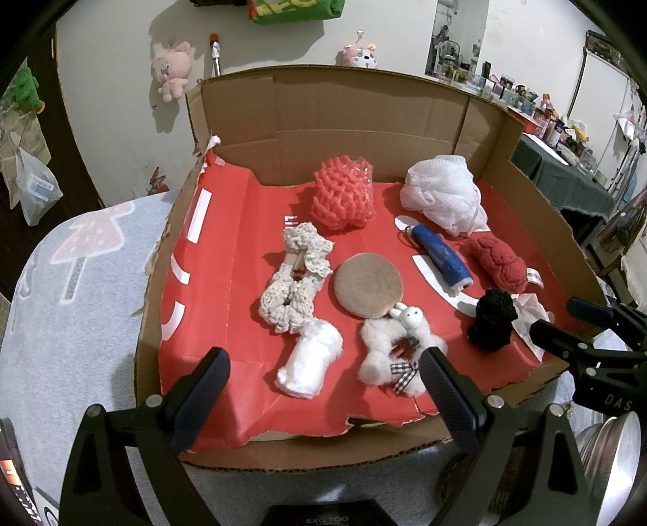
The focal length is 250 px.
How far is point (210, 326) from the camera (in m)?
0.146
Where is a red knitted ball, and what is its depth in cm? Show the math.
Position in the image: (342, 201)
Endpoints: (315, 194), (372, 191)
Size in pixels = √((372 − 315)² + (194 − 191)²) = 57 px
Physical size ≈ 4.8 cm
Depth = focal length × physical size ÷ size in pixels = 250 × 4.8 ÷ 57 = 21.1 cm
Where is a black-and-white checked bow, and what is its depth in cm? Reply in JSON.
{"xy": [409, 370], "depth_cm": 13.9}
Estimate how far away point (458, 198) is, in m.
0.199
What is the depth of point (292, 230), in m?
0.170
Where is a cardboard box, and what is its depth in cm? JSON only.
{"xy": [279, 121], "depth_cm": 20.3}
